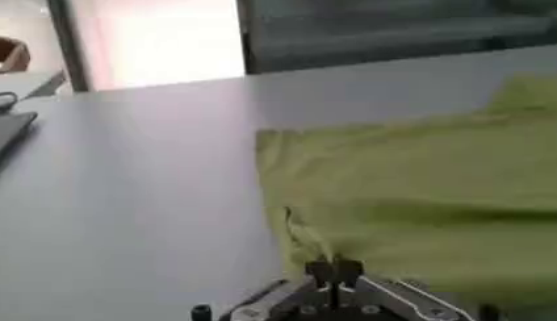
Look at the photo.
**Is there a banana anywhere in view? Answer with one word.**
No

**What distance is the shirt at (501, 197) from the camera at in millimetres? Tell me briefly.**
It's about 316 millimetres away.

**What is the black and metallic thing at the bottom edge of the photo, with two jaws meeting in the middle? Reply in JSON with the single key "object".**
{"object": "gripper"}

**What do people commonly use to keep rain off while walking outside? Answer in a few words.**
An umbrella

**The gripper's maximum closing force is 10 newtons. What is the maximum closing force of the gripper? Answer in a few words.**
10 newtons

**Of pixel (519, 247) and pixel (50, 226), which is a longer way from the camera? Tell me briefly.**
Pixel (50, 226), by depth.

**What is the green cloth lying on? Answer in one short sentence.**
The green cloth is lying on a grey table.

